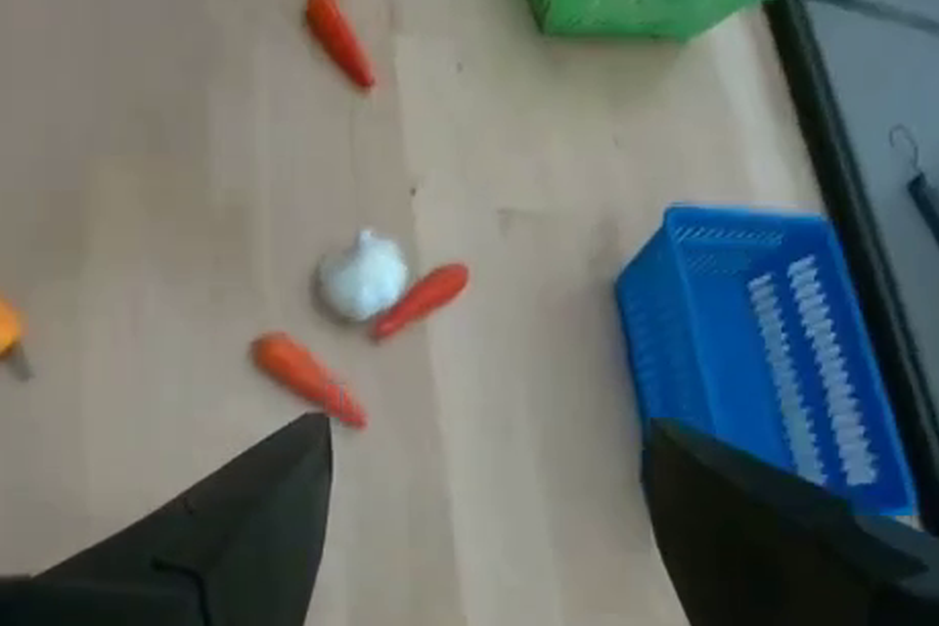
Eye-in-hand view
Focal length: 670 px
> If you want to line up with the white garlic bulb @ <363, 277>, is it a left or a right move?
Left
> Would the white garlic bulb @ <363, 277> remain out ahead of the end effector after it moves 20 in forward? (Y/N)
N
